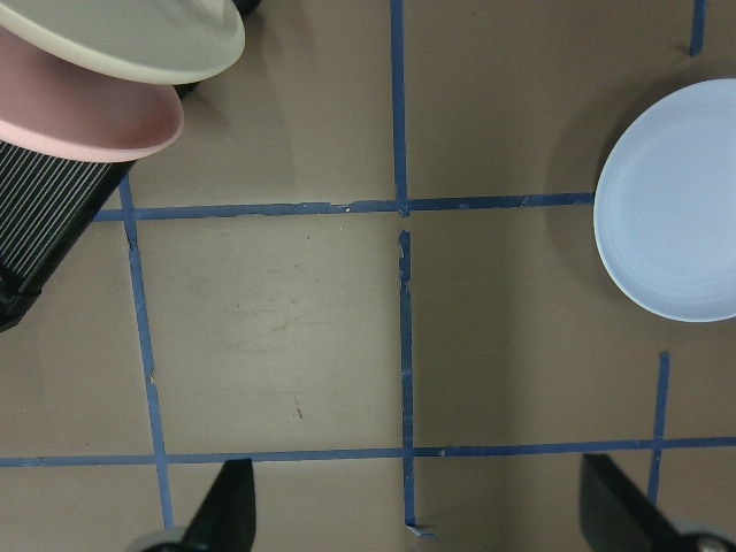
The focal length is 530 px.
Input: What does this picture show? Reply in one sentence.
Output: A gripper's view looking down at a brown surface marked with blue tape lines, with a pale blue plate on the right and a pink and a pale green dish over a black rack at the upper left.
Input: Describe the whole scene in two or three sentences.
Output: A brown surface is divided up by strips of blue tape, some of them ragged or broken. A pale blue plate lies on the right, while a pale green dish and a pink dish sit at the upper left by a black ridged rack. Two dark gripper fingers poke in from the bottom edge.
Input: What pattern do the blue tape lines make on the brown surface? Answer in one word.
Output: Grid
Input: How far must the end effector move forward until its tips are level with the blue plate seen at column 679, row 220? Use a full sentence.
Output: The gripper's remaining advance to be level with the blue plate seen at column 679, row 220 is 0.317 meters.
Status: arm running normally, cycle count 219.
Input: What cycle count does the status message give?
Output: 219 cycles
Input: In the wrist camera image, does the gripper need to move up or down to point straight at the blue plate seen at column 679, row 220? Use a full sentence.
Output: In the camera picture, the vertical way to aim at the blue plate seen at column 679, row 220 is up.
